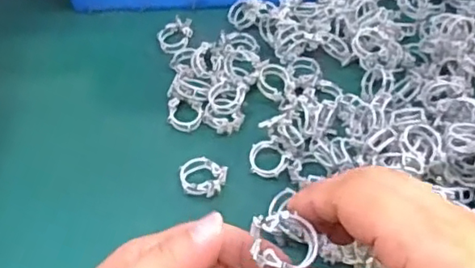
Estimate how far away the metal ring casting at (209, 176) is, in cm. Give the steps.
Endpoints: (178, 174), (227, 174)
Actual span ≈ 3.3 cm
Span in pixels = 227 − 178 = 49 px
Focal length ≈ 550 px
Depth = focal length × actual span ÷ span in pixels = 550 × 3.3 ÷ 49 = 37.0 cm
